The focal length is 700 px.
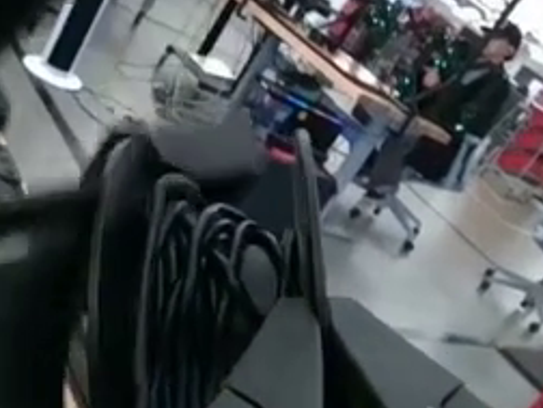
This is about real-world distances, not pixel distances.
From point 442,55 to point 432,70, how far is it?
0.094 m

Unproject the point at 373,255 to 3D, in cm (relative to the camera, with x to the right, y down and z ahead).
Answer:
(53.1, 27.0, 365.7)

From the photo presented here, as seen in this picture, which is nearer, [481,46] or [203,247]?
[203,247]

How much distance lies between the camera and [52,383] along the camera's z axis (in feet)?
0.375

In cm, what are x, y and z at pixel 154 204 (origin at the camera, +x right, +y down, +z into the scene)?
(-2.1, 0.0, 12.5)

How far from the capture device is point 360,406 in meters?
0.076

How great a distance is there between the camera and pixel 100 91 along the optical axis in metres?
3.433

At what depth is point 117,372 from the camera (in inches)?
4.59

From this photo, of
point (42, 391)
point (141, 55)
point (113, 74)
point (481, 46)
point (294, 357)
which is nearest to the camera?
point (294, 357)

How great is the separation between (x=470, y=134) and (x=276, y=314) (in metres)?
3.593

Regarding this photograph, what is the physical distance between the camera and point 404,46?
3.500m

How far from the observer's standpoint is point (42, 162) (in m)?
2.557

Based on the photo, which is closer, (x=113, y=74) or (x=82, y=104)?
(x=82, y=104)

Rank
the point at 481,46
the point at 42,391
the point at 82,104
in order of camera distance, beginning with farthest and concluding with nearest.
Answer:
the point at 481,46 → the point at 82,104 → the point at 42,391

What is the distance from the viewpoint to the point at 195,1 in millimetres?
4588

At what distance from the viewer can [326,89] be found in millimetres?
3429

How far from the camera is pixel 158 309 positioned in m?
0.119

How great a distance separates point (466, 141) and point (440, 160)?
15.8 cm

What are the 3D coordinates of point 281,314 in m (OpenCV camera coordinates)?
(0.001, 0.015, 0.096)

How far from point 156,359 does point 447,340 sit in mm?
3303

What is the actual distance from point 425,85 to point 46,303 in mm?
3482

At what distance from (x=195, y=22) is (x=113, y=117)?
60.92 inches
